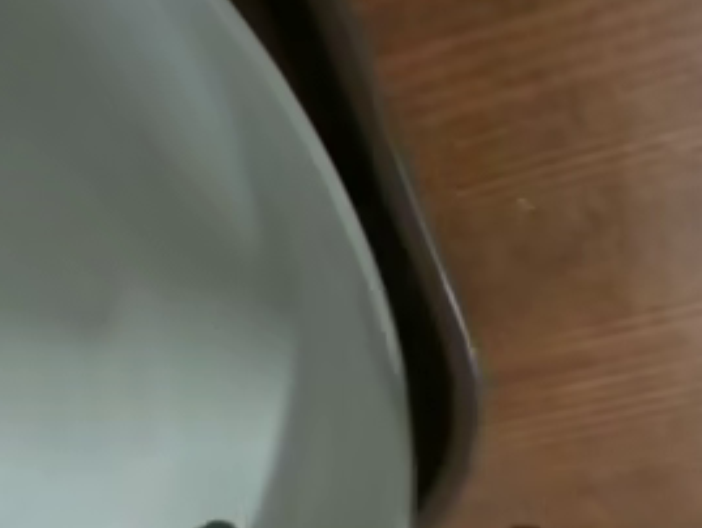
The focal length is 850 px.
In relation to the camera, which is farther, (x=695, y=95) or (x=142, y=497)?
(x=142, y=497)

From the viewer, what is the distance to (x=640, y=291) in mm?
127

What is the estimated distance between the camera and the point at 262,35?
0.116m

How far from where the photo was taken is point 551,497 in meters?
0.147

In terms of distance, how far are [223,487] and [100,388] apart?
0.086 feet

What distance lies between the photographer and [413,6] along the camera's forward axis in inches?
4.44

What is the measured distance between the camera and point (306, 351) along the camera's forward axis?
0.131 meters

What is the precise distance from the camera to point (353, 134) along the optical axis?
0.399 feet

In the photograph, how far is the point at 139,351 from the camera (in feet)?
0.441

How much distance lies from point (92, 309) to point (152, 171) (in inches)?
1.01

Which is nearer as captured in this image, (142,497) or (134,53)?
(134,53)

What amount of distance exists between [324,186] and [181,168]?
2.1 centimetres

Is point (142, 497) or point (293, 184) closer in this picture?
point (293, 184)

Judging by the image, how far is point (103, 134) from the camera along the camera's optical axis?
0.122 m

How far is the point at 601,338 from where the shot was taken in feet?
0.433

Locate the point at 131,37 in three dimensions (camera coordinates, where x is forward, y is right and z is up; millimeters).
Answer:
(115, -30, 31)

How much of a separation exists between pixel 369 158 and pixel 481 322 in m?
0.032

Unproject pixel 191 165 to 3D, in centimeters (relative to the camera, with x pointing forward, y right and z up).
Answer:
(12.2, -2.3, 1.4)

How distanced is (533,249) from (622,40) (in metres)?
0.033

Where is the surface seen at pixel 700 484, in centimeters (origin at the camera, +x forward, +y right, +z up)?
(14.1, 5.9, -3.7)
